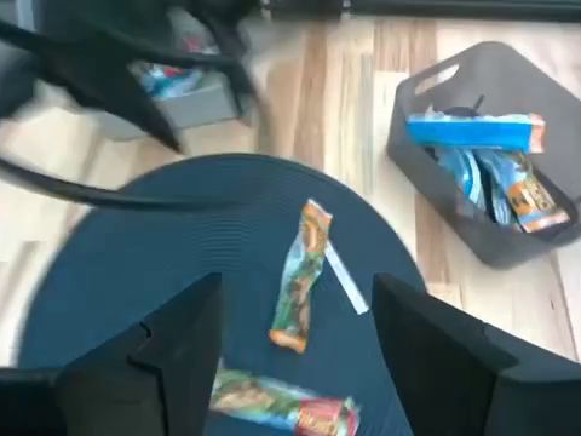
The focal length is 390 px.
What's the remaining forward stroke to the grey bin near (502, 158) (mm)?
The grey bin near (502, 158): 277 mm.
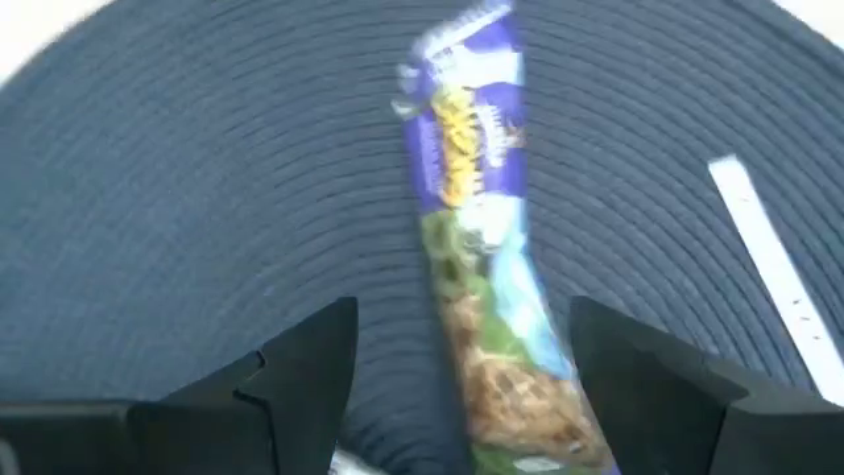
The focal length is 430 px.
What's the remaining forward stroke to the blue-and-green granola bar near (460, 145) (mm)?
The blue-and-green granola bar near (460, 145): 22 mm.
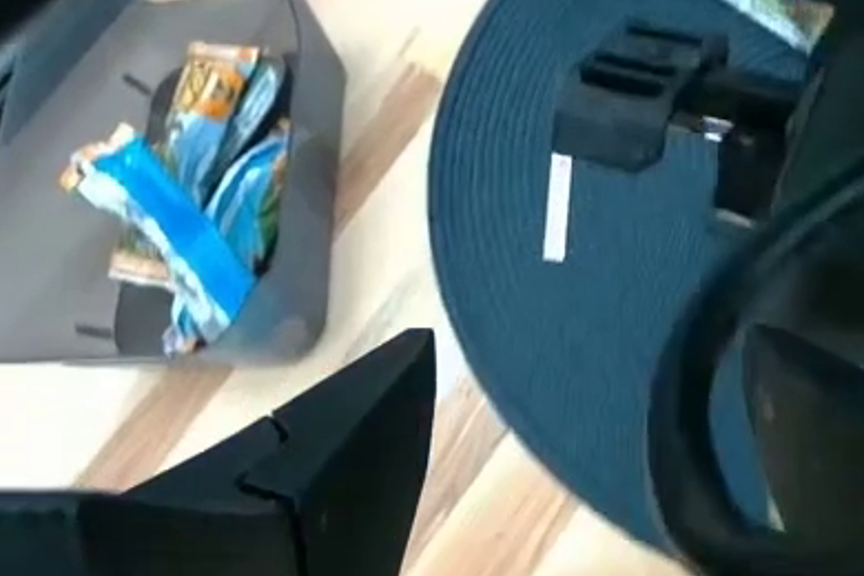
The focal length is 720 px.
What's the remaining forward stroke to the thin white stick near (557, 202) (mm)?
The thin white stick near (557, 202): 237 mm.
